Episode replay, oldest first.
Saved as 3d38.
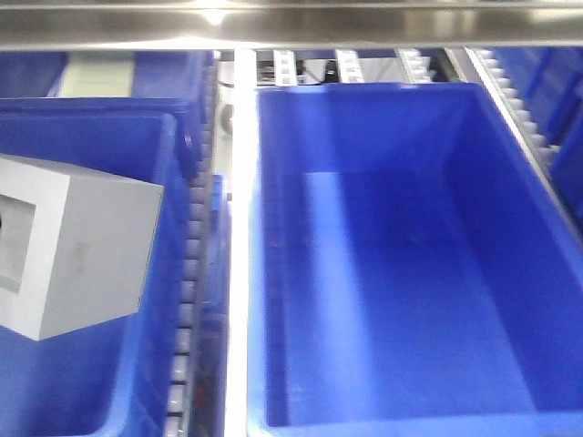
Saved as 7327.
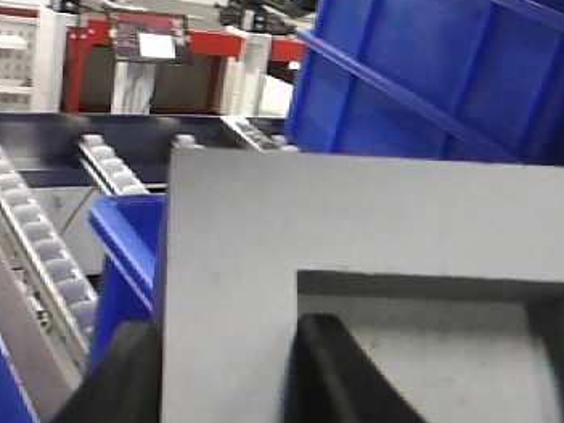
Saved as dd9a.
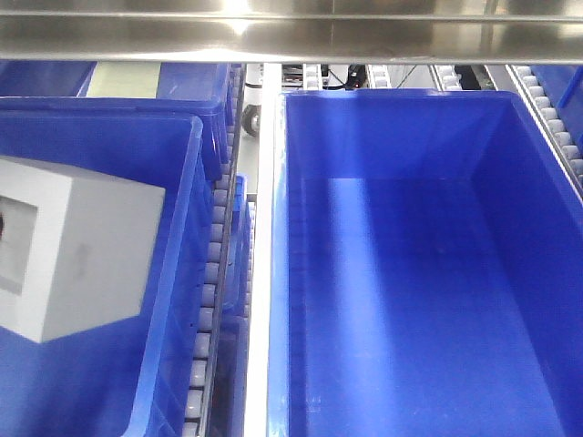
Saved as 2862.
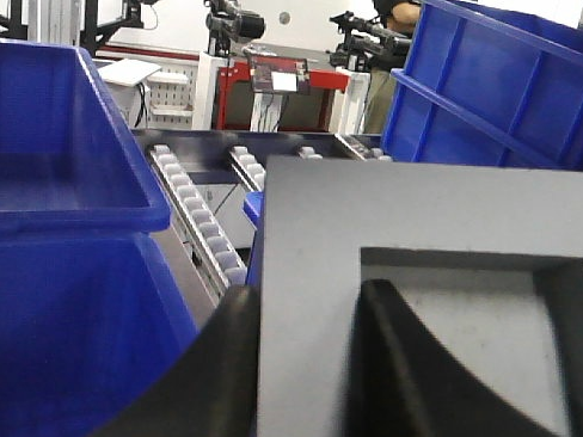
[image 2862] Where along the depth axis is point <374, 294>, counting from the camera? 11.5 centimetres
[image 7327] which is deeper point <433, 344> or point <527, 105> Point <527, 105>
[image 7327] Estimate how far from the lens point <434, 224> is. 13.3 centimetres
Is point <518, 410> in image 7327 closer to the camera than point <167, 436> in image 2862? No
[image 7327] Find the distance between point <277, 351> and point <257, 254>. 1.5 centimetres
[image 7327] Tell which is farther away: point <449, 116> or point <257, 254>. Point <449, 116>
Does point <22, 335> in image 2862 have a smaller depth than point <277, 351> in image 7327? No
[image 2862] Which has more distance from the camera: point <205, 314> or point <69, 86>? Point <69, 86>
